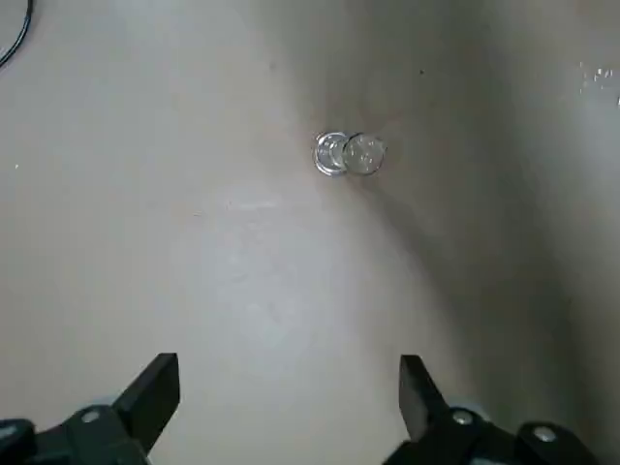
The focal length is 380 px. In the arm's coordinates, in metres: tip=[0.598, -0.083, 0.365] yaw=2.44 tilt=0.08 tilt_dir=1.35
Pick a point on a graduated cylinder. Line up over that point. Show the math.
Graduated cylinder: at (348, 154)
Spot straight below the gripper: (300, 221)
Gap right in the image ≈ 0.065 m
Gap up in the image ≈ 0.090 m
Image right, in the arm's axes = (cos(yaw), sin(yaw)) = (cos(2.44), sin(2.44)) = (-0.764, 0.645)
Image up, in the arm's axes = (-sin(yaw), cos(yaw)) = (-0.645, -0.764)
Move = gap right × image right + gap up × image up = 0.065 × (-0.764, 0.645) + 0.090 × (-0.645, -0.764) = (-0.108, -0.027) m
Target = tip + move = (0.598, -0.083) + (-0.108, -0.027) = (0.490, -0.110) m
Distance to move = √((-0.108)² + (-0.027)²) = 0.111 m
Lined up before moving (within 0.02 m)? 0.111 ≥ 0.02, so no
